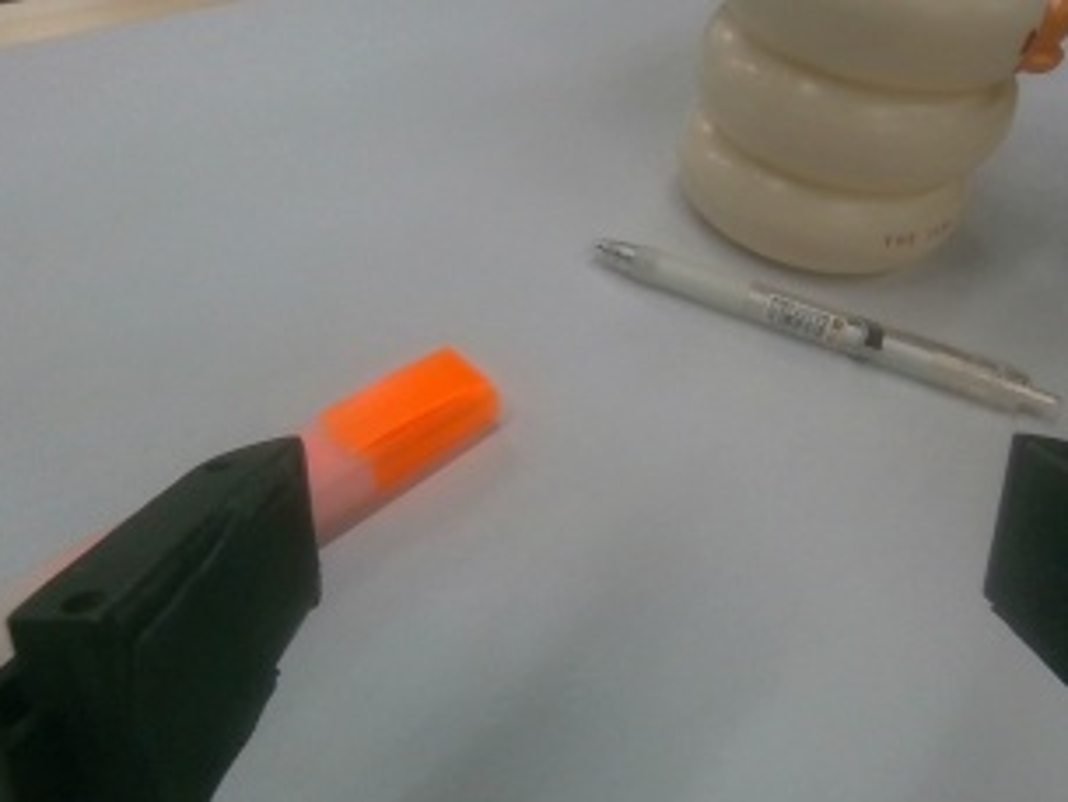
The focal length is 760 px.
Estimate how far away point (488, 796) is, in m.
0.144
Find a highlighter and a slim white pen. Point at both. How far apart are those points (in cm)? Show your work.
Highlighter: at (407, 422), depth ≈ 18.5 cm
Slim white pen: at (824, 327), depth ≈ 23.2 cm
Offset in the image plane ≈ 12.0 cm
Depth offset = 23.2 - 18.5 = 4.7 cm
Total distance = sqrt(offset in the image plane^2 + depth offset^2) = sqrt(12.0^2 + 4.7^2) = 12.9 cm
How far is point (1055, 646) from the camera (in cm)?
8.2
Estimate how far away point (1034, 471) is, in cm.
8.5
